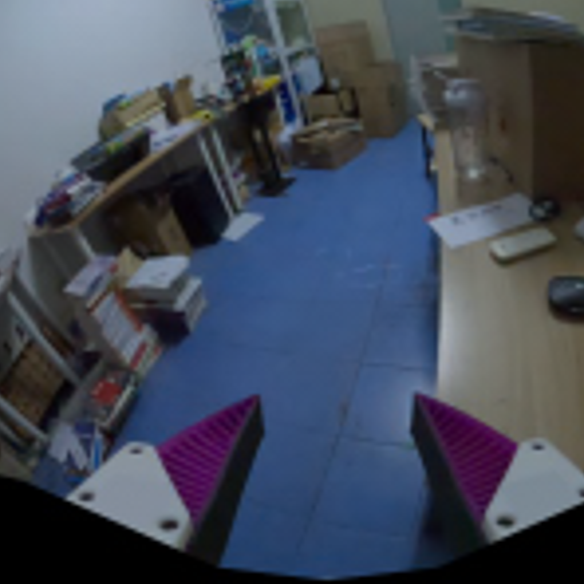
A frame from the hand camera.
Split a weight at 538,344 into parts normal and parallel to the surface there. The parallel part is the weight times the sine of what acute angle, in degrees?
0
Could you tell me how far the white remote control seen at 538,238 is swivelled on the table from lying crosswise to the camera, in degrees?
5
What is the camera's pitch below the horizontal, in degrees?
40
